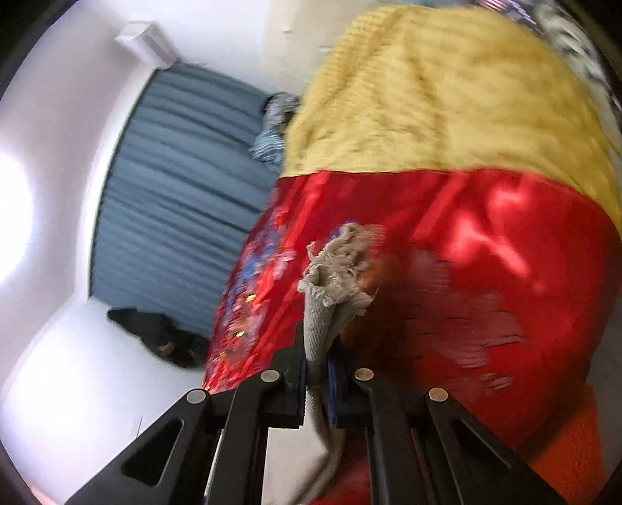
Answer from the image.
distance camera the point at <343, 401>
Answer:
7.2 cm.
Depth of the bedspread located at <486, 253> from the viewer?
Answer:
12.2 cm.
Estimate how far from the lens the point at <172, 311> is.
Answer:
269.1 cm.
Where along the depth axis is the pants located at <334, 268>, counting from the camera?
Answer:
9.9 cm.
